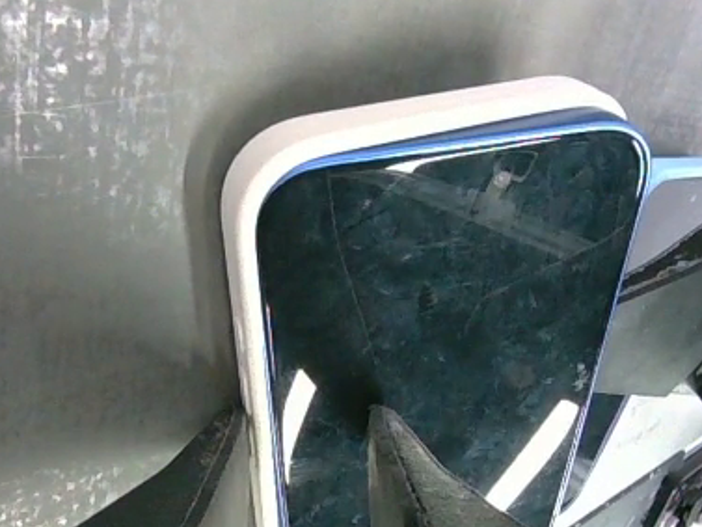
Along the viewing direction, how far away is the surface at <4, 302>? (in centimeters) In camera coordinates, the surface at <4, 302> has a depth of 10.0 centimeters.
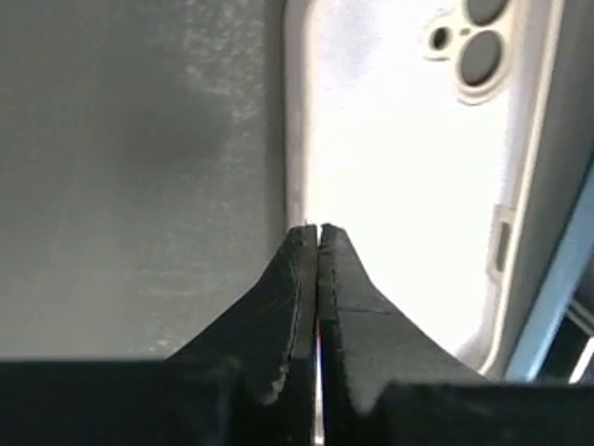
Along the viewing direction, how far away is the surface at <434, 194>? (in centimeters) In camera coordinates, the surface at <434, 194> has a depth of 20.2 centimeters.
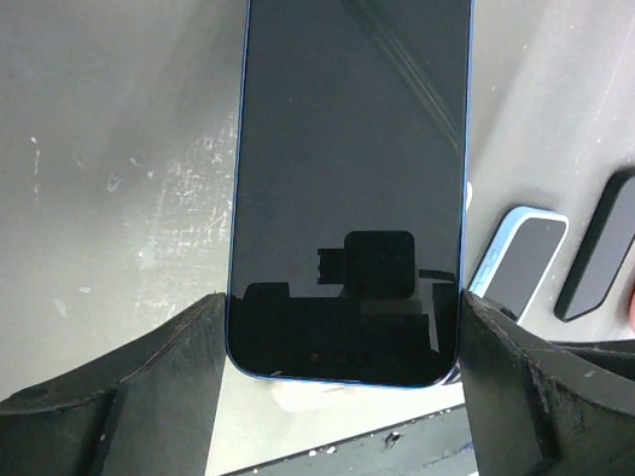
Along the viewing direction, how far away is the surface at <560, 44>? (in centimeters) In camera coordinates, the surface at <560, 44> has a depth of 26.3 centimeters.
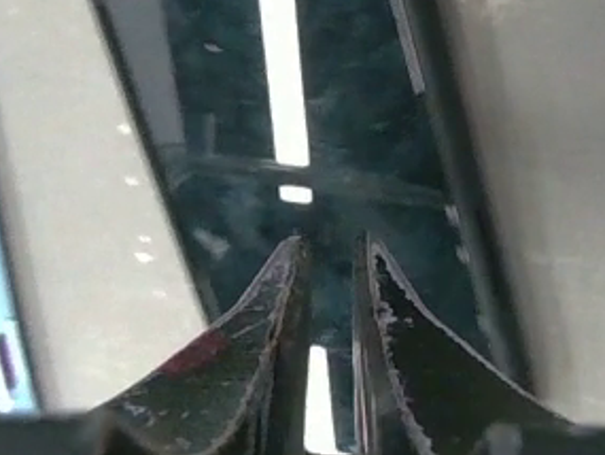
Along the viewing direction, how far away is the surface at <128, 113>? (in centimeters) In camera coordinates, the surface at <128, 113> has a depth of 19.2 centimeters.
